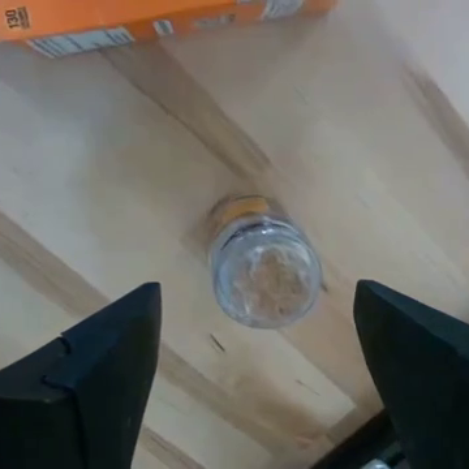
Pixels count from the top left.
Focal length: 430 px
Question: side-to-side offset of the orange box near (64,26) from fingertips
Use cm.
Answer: Left: 6.1 cm.

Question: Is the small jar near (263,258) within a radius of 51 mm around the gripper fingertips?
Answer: Yes.

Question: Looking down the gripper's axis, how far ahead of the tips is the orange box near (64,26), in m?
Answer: Approx. 0.048 m.

